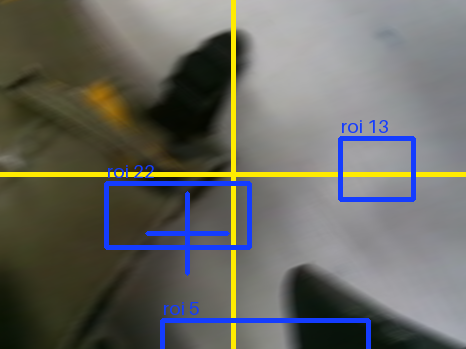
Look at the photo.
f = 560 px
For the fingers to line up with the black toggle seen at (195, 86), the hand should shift 20 millimetres to the right.
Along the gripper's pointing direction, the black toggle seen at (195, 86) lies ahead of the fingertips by 66 millimetres.
